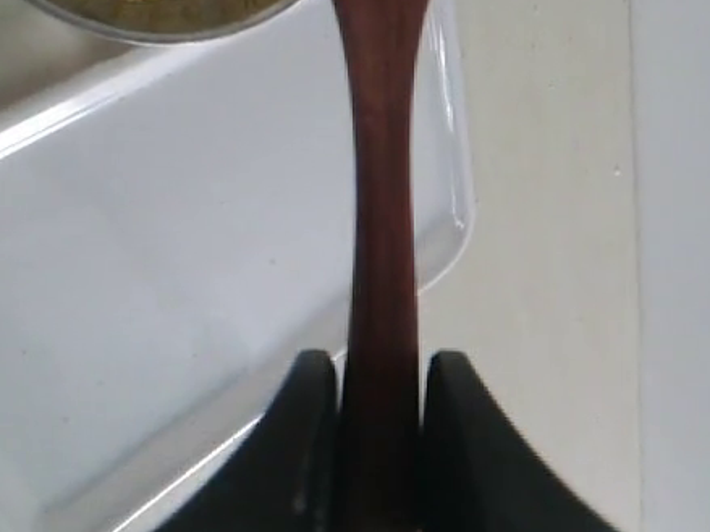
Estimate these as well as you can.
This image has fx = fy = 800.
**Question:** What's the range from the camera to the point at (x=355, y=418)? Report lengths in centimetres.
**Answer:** 10 centimetres.

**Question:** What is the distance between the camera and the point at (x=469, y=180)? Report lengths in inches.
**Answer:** 16 inches.

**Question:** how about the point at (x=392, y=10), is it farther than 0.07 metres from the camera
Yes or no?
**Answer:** Yes.

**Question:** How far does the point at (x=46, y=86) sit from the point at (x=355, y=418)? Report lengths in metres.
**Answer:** 0.20 metres.

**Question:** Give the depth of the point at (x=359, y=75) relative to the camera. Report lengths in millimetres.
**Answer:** 105 millimetres.

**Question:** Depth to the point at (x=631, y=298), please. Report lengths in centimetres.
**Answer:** 63 centimetres.

